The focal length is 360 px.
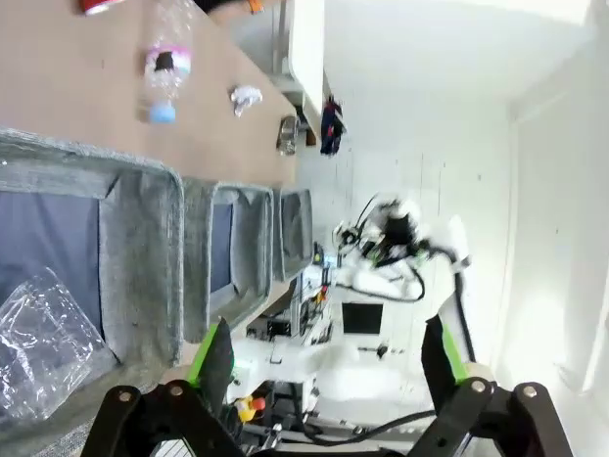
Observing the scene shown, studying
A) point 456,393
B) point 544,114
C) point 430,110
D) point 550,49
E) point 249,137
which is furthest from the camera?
point 430,110

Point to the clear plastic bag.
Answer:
[35,338]

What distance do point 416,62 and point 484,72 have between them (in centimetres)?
66.5

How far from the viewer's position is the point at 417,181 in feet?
12.27

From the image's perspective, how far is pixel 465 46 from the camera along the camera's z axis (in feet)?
7.81

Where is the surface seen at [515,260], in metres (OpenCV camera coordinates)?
(2.301, 0.344, 3.394)

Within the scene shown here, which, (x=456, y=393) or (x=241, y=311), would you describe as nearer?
(x=456, y=393)

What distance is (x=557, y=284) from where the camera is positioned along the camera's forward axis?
2.45 metres

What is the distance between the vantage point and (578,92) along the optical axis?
6.586ft

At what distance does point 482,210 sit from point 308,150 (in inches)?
81.14

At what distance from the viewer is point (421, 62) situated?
2.87 meters

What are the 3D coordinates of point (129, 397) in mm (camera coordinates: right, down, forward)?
(-54, 51, 91)

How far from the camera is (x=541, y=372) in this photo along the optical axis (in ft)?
8.17

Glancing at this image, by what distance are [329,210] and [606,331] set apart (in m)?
2.97

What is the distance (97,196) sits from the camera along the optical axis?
0.32m

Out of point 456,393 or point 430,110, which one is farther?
point 430,110

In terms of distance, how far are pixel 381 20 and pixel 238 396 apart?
8.253 feet

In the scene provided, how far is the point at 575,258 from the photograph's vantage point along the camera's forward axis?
2199mm
